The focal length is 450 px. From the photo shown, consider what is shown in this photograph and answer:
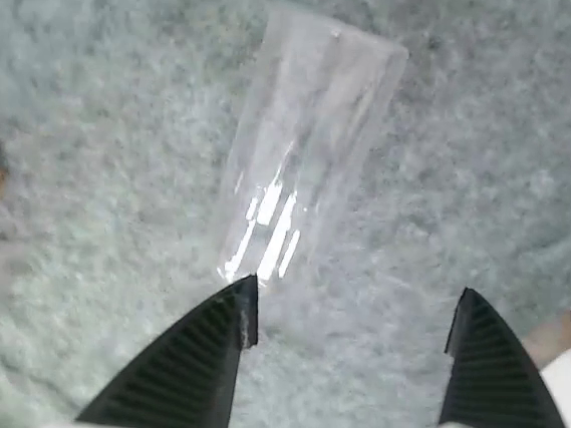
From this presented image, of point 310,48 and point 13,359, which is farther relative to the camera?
point 13,359

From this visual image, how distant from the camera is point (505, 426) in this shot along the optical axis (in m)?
0.077

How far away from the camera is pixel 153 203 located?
184 mm

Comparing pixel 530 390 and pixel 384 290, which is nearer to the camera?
pixel 530 390

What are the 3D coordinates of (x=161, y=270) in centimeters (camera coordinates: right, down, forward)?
(-5.3, 2.4, 19.6)

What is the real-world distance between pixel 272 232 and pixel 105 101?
7.8cm

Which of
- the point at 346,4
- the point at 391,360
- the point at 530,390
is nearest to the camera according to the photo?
the point at 530,390

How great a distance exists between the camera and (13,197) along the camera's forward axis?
0.187m

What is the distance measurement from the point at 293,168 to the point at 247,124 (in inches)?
0.93

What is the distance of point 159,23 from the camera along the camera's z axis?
15.6 cm

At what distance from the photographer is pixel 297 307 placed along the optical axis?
0.199 metres

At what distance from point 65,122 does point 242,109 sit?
0.216 feet

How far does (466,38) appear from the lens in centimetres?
15.0

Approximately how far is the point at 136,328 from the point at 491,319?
0.516ft

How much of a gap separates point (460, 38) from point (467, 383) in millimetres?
113

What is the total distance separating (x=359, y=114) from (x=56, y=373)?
189mm

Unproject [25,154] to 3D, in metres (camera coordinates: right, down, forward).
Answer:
(-0.099, -0.023, 0.179)

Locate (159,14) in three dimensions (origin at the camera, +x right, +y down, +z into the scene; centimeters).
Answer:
(-4.2, -6.7, 15.5)

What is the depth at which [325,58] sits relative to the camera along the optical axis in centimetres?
15.6

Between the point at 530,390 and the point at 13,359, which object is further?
the point at 13,359

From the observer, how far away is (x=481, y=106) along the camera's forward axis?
6.25 inches

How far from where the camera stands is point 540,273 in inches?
7.22

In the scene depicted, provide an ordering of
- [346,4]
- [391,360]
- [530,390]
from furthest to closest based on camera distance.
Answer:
1. [391,360]
2. [346,4]
3. [530,390]
